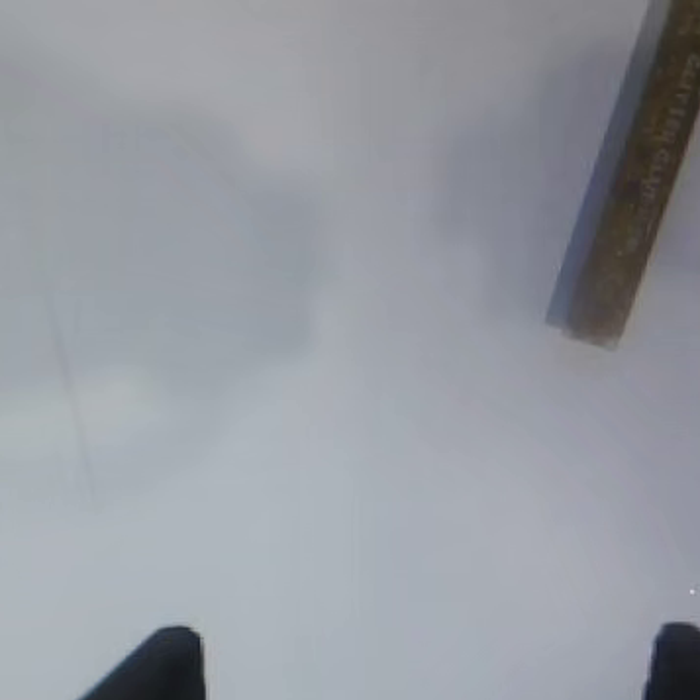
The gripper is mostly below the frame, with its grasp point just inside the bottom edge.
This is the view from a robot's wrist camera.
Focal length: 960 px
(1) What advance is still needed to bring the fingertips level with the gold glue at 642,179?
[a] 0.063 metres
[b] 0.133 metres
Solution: [b] 0.133 metres
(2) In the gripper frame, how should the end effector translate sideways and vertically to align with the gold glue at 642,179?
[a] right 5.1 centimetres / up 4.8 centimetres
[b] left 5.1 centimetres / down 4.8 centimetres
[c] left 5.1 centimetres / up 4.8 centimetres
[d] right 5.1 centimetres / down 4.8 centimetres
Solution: [a] right 5.1 centimetres / up 4.8 centimetres
